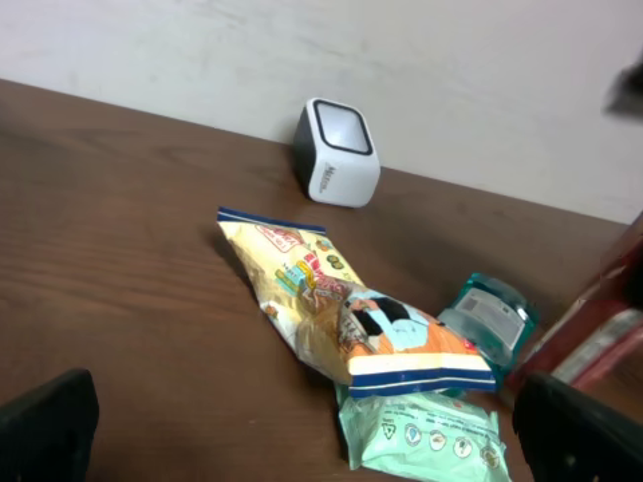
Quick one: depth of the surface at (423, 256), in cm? 51.2
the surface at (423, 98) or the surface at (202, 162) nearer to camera surface at (202, 162)
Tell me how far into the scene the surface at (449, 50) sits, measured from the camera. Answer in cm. 61.1
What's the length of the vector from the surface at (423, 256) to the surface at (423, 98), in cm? 26.6
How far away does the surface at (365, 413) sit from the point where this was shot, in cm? 26.4
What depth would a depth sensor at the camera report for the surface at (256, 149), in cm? 57.4
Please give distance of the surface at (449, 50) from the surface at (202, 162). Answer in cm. 37.8
